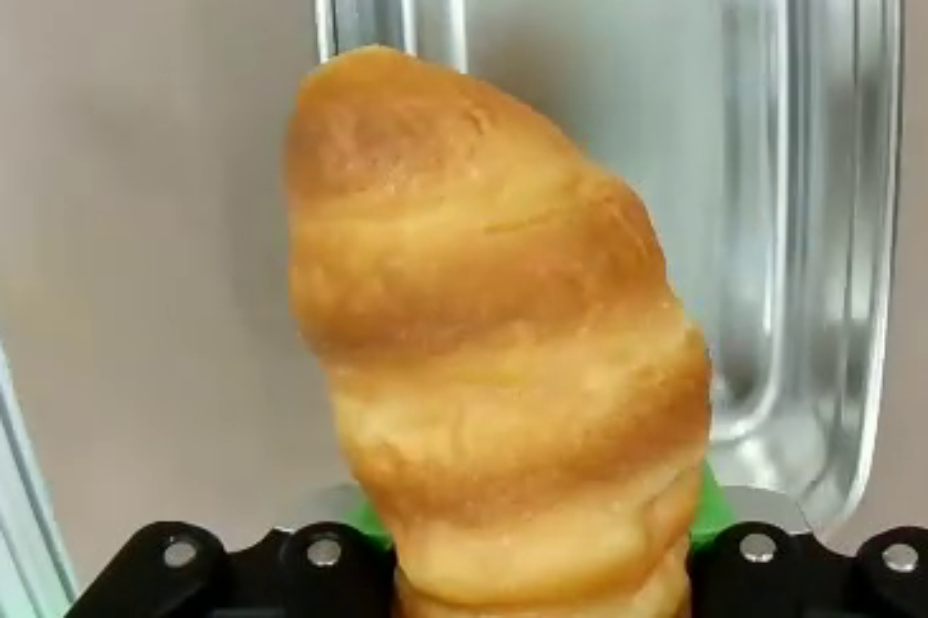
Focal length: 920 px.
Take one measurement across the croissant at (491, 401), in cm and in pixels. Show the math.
True size ≈ 4.3 cm
Opposite edges: (340, 447), (703, 338)
Size in pixels = √((703 - 340)² + (447 - 338)²) = 379 px
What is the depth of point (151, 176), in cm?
25.1
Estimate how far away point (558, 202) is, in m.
0.097
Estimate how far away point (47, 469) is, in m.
0.273
